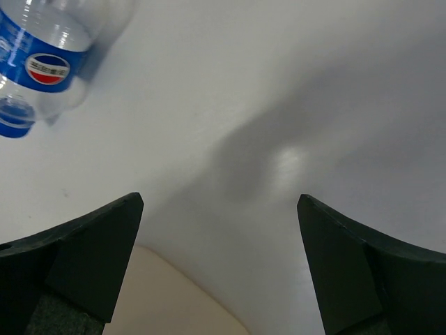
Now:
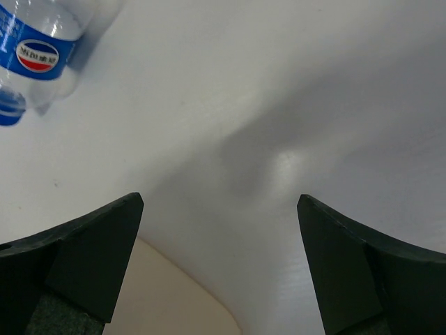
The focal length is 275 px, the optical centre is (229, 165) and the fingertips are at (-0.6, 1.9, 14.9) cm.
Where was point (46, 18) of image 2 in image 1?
[55, 30]
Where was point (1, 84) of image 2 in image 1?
[9, 97]
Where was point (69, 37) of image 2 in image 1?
[78, 48]
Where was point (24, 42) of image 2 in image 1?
[33, 56]
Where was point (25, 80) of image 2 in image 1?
[34, 93]
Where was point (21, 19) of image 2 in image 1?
[30, 32]
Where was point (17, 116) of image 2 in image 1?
[26, 127]
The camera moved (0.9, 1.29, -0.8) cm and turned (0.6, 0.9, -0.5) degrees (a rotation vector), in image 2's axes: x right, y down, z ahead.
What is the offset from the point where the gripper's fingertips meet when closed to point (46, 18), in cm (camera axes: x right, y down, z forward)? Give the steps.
Match in image 1: (55, 30)
Lens distortion: small
Without the rotation = (55, 30) rotated by (-0.6, -0.9, 0.5) degrees = (51, 31)
Shift in y = 31 - 18 = 13 px
Pixels from centre = 31 - 165 = -134 px
Depth = (focal length * move down - pixels from centre * move ahead) / shift = (275 * 1.29 - (-134) * (-0.8)) / 13 = (354.75 - 107.2) / 13 = 247.55 / 13 = 19.0 cm
Right of the camera ~ -12.8 cm
Down from the camera ~ -10.3 cm
Offset = (right, down, depth) - fingertips = (-12.8, -10.3, 19.0) - (-0.6, 1.9, 14.9) = (-12.2, -12.2, 4.1) cm
Would closing now pinch that exact spot? no
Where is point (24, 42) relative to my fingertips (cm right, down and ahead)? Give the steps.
Match in image 1: (33, 56)
Lens distortion: small
Without the rotation = (33, 56) rotated by (-0.6, -0.9, 0.5) degrees = (28, 56)
Shift in y = 56 - 42 = 14 px
Pixels from centre = 56 - 165 = -109 px
Depth = (focal length * move down - pixels from centre * move ahead) / shift = (275 * 1.29 - (-109) * (-0.8)) / 14 = (354.75 - 87.2) / 14 = 267.55 / 14 = 19.1 cm
Right of the camera ~ -14.5 cm
Down from the camera ~ -8.7 cm
Offset = (right, down, depth) - fingertips = (-14.5, -8.7, 19.1) - (-0.6, 1.9, 14.9) = (-13.9, -10.6, 4.2) cm
Would closing now pinch that exact spot? no
